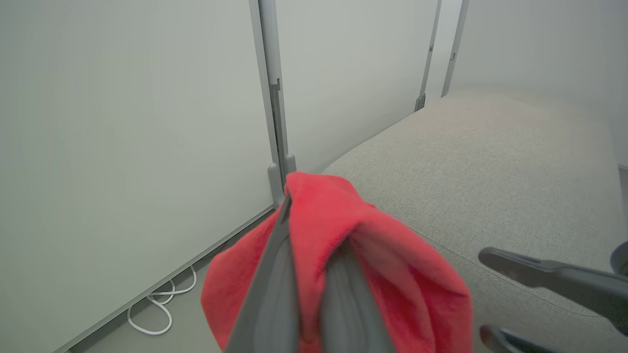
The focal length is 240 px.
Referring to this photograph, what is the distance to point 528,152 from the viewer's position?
1.753 feet

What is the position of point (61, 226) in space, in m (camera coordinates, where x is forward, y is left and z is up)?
(0.434, 0.486, -0.110)

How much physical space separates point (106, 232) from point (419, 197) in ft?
2.13

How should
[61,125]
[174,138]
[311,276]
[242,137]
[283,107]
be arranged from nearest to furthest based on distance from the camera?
1. [311,276]
2. [61,125]
3. [174,138]
4. [242,137]
5. [283,107]

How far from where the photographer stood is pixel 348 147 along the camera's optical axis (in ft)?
3.64

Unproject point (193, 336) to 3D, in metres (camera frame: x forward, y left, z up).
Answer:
(0.585, 0.304, -0.420)

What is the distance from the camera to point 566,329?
0.28 meters

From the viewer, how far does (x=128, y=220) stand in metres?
0.52

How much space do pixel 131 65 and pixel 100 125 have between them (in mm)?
126

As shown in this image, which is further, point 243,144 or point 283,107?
point 283,107

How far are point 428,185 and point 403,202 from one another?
67 mm

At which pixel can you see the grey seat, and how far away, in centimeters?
[491,146], 56.0 centimeters

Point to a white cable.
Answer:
[160,302]

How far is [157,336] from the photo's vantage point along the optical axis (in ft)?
1.92

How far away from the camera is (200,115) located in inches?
22.30

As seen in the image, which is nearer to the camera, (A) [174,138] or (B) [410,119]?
(A) [174,138]

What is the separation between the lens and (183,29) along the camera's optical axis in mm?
478

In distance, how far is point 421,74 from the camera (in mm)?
1366

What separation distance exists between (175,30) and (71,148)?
0.29m

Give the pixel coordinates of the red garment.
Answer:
(392, 255)
